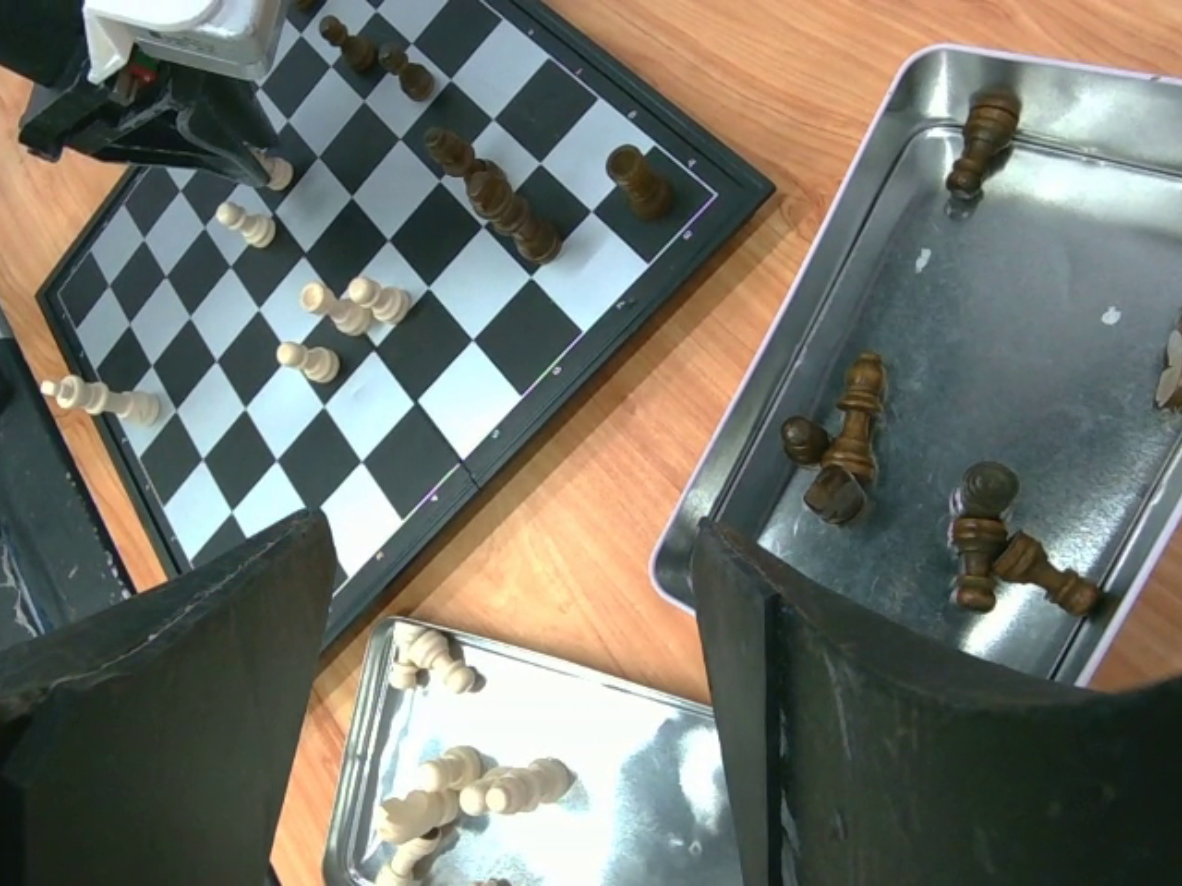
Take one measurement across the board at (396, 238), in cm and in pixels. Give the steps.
Actual size ≈ 31.1 cm
Endpoints: (138, 500), (588, 45)
Size in the image = sqrt((588 - 138)^2 + (500 - 45)^2) = 640 px
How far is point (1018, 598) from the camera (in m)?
0.243
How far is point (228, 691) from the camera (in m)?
0.100
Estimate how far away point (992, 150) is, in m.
0.260
